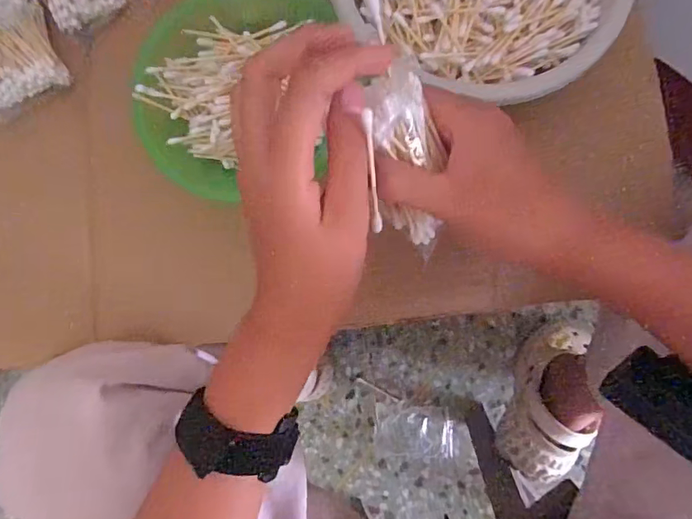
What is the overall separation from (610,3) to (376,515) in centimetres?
71.8

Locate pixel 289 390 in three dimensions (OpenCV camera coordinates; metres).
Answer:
(-0.029, 0.068, 0.251)

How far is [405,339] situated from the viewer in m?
0.777

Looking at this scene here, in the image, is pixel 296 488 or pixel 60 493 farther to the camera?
pixel 296 488

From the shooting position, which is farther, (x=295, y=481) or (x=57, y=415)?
(x=295, y=481)

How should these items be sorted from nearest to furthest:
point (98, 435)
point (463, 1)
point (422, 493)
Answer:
point (98, 435)
point (463, 1)
point (422, 493)

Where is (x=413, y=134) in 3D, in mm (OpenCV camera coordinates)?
(33, -61, 236)

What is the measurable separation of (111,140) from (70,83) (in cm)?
5.3

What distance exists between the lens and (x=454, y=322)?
0.772m

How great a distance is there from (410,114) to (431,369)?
60.2cm

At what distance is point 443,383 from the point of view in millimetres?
764

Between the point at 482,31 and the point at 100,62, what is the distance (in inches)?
11.70

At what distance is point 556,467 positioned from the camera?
0.562m

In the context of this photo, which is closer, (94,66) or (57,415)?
(57,415)

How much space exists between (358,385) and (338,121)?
61.7 centimetres

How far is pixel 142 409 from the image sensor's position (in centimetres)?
28.8

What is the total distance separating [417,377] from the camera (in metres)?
0.769

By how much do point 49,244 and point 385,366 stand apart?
514 millimetres

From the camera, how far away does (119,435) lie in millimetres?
278

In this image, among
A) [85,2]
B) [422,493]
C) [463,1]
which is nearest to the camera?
[463,1]

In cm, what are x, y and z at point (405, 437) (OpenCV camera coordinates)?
(9.3, 27.7, 75.2)

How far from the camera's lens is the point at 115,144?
1.314 ft

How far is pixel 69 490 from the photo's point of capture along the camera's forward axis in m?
0.277
